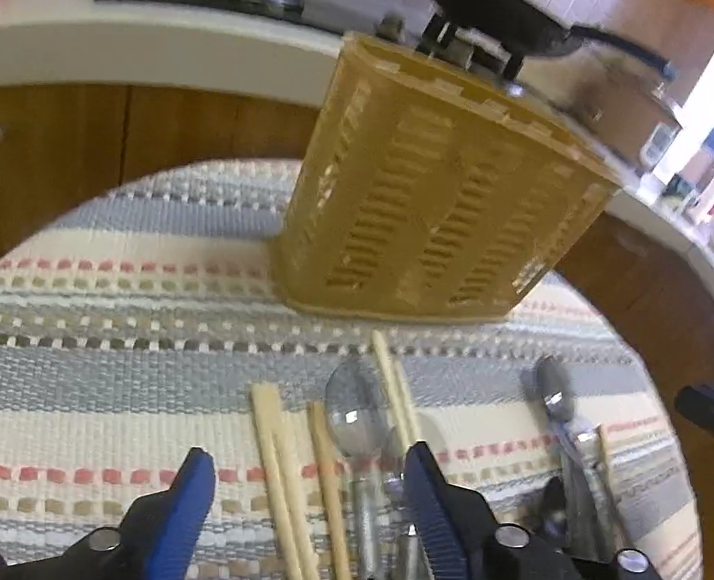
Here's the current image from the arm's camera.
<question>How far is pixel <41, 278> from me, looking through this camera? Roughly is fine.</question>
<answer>About 19 centimetres from the camera.</answer>
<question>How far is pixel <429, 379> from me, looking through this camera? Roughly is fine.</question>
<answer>About 25 centimetres from the camera.</answer>
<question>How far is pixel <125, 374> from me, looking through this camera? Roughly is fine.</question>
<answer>About 18 centimetres from the camera.</answer>
